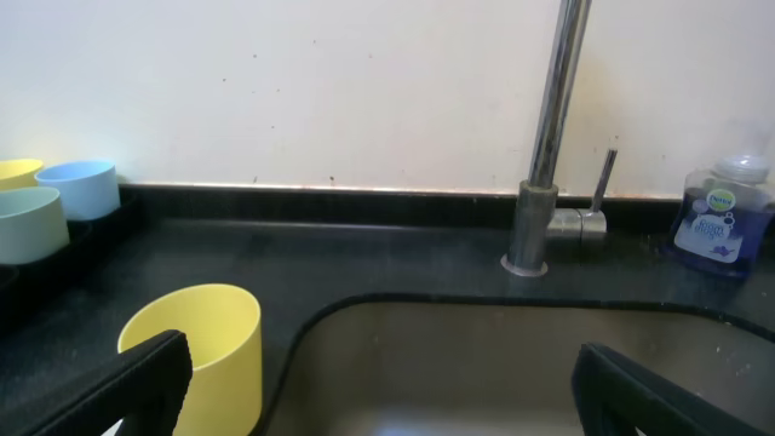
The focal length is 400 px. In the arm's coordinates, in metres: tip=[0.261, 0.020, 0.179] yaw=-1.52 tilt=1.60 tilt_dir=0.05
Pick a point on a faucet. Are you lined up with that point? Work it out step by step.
Faucet: at (551, 144)
Spot straight below the gripper: below the picture
Gap right in the picture ≈ 0.148 m
Gap up in the picture ≈ 0.284 m
Picture right, in the arm's axes = (cos(yaw), sin(yaw)) = (cos(-1.52), sin(-1.52)) = (0.051, -0.999)
Picture up, in the arm's axes = (-sin(yaw), cos(yaw)) = (0.999, 0.051)
Move = gap right · picture right + gap up · picture up = 0.148 · (0.051, -0.999) + 0.284 · (0.999, 0.051) = (0.291, -0.133) m
Target = tip + move = (0.261, 0.020) + (0.291, -0.133) = (0.552, -0.113) m
Length of the move = √(0.291² + (-0.133)²) = 0.320 m
Lined up (within 0.02 m)? 0.320 ≥ 0.02, so no
